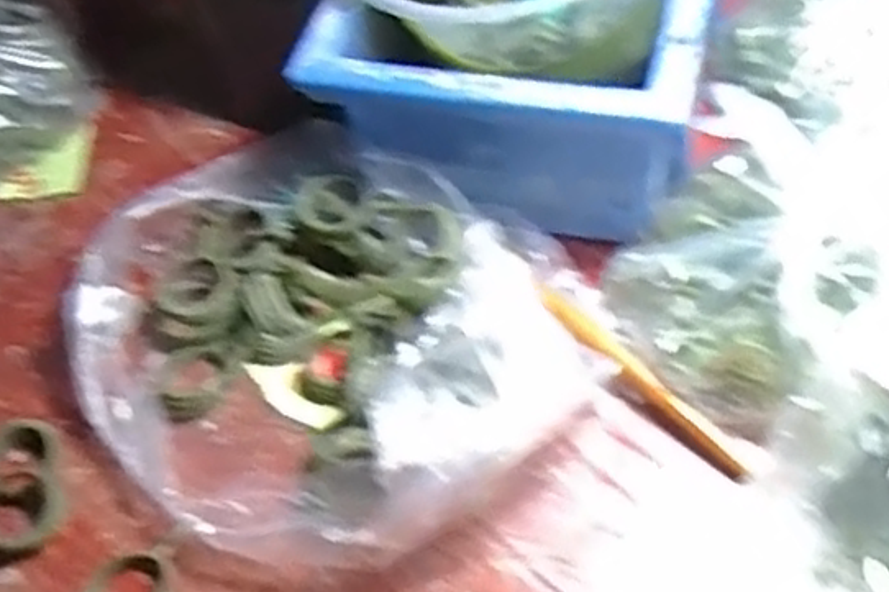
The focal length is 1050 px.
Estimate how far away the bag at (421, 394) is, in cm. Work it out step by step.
Edges: (158, 511), (557, 244)
Real span: about 14.7 cm
Apparent span = sqrt((557 - 158)^2 + (511 - 244)^2) = 480 px
Distance = focal length * real span / apparent span = 1050 * 14.7 / 480 = 32.2 cm
